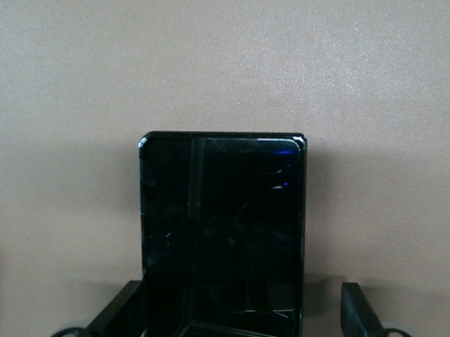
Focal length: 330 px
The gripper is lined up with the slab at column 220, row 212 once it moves one centimetre left and five centimetres up.
